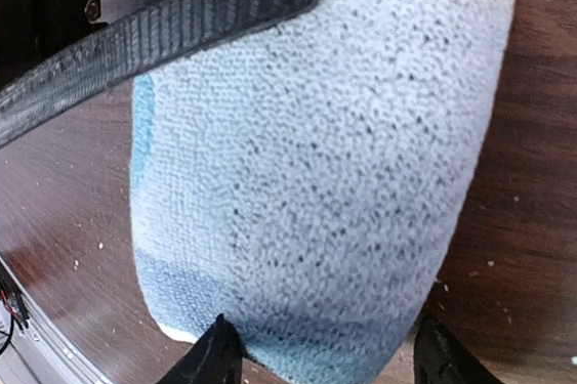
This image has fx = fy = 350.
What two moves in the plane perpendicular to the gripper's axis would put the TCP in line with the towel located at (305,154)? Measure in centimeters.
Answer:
Left 0.5 centimeters, up 5.6 centimeters
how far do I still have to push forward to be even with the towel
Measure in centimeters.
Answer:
0.6 centimeters
